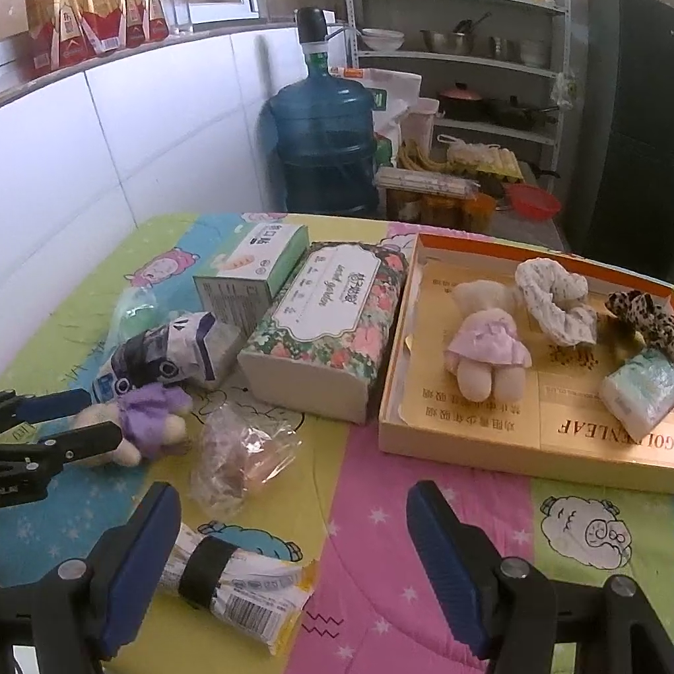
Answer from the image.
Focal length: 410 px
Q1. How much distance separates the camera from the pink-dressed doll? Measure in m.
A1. 0.246

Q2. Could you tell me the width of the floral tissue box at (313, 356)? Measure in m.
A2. 0.083

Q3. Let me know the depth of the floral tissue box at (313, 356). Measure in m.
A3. 0.242

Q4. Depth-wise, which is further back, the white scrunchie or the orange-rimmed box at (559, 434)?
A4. white scrunchie

